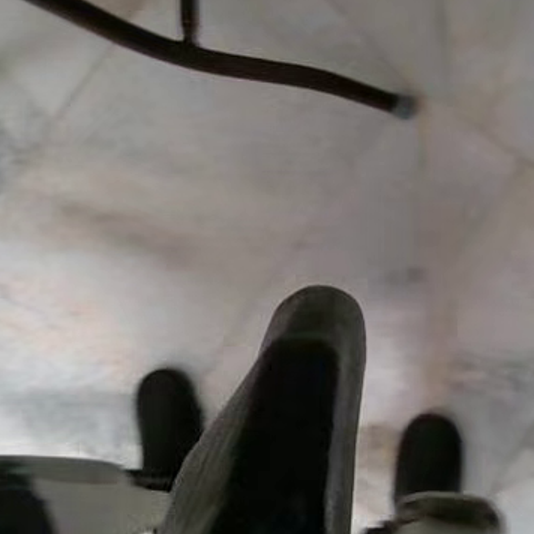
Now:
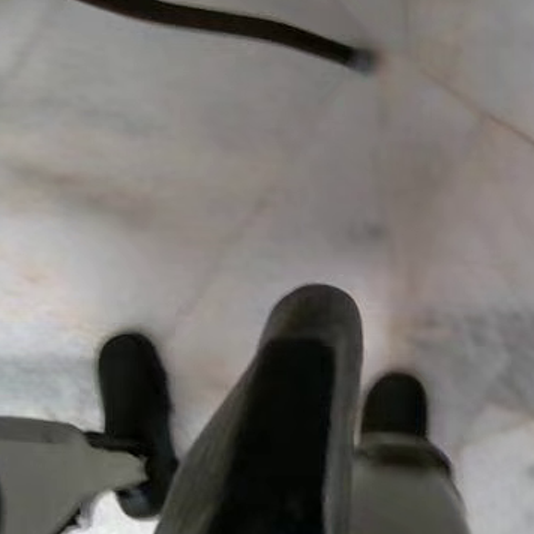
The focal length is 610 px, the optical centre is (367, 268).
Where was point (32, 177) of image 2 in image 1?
[77, 215]
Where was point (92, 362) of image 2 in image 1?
[130, 397]
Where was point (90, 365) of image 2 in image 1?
[128, 400]
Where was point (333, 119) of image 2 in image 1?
[372, 162]
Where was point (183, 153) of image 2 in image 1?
[225, 194]
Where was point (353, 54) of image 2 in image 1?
[393, 101]
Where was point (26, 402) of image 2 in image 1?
[63, 436]
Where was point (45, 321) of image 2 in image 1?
[85, 356]
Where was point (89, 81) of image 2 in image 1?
[135, 123]
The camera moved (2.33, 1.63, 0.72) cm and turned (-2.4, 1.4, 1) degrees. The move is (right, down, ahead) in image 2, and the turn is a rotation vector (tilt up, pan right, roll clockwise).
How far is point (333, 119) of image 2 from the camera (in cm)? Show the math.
Same point in image 1: (372, 162)
Lens distortion: small
Without the rotation = (372, 162) rotated by (2.4, -1.4, -1) degrees = (355, 136)
Disparity in x = 355 - 333 = 22 px
Pixels from centre = 355 - 367 = -12 px
Depth = (focal length * move right - pixels from centre * move ahead) / disparity = (610 * 2.33 - (-12) * 0.72) / 22 = (1421.3 - (-8.64)) / 22 = 1429.94 / 22 = 65.0 cm
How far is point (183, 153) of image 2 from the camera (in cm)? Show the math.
Same point in image 1: (225, 194)
Lens distortion: small
Without the rotation = (225, 194) rotated by (2.4, -1.4, -1) degrees = (207, 170)
Disparity in x = 207 - 183 = 24 px
Pixels from centre = 207 - 367 = -160 px
Depth = (focal length * move right - pixels from centre * move ahead) / disparity = (610 * 2.33 - (-160) * 0.72) / 24 = (1421.3 - (-115.2)) / 24 = 1536.5 / 24 = 64.0 cm
